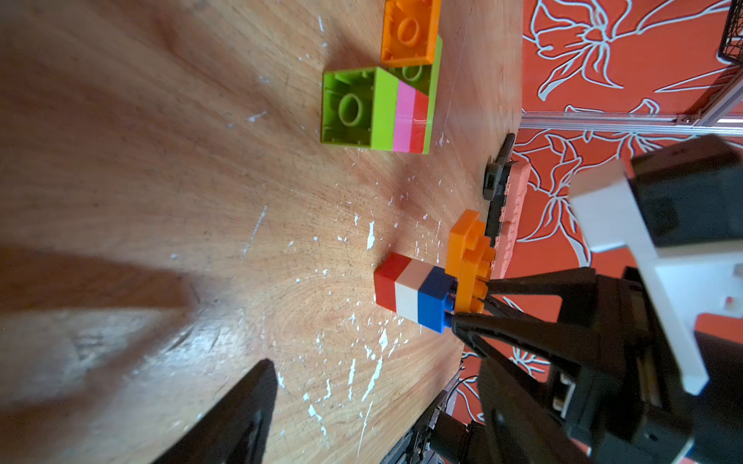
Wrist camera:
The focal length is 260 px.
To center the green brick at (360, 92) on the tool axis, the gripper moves 1 cm to the left and 8 cm up.
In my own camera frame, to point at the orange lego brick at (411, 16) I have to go up.
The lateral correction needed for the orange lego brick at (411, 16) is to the right.
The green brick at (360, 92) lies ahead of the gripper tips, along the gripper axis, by 7 cm.
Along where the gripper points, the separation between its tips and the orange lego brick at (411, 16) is 12 cm.
